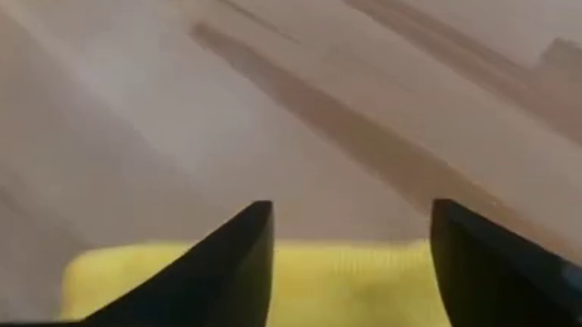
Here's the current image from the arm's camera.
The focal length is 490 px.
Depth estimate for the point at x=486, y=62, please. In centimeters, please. Around 15.9 centimeters.
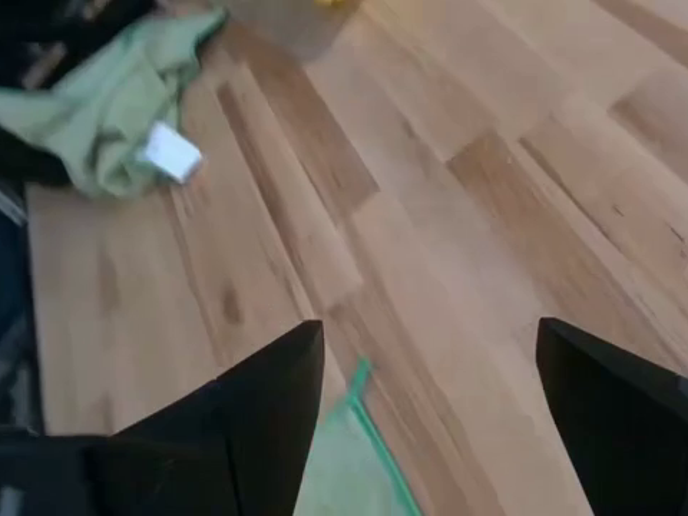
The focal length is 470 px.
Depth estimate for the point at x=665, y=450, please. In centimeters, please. Around 5.9 centimeters.
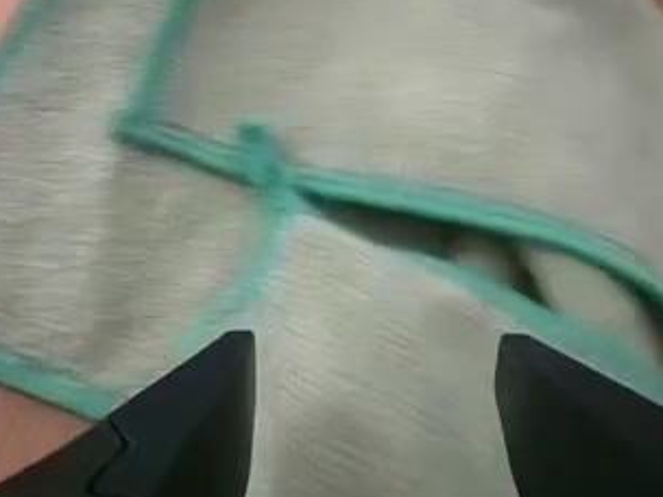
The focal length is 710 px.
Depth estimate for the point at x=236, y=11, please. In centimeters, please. Around 17.5 centimeters.
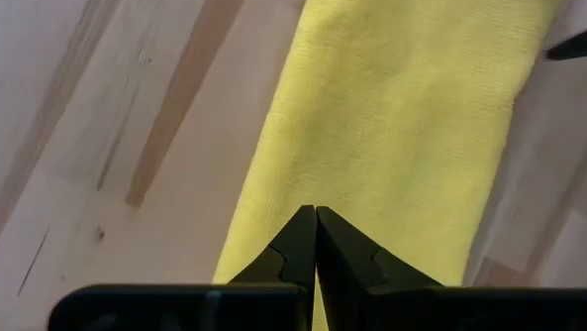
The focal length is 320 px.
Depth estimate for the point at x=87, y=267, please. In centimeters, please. Around 12.9 centimeters.
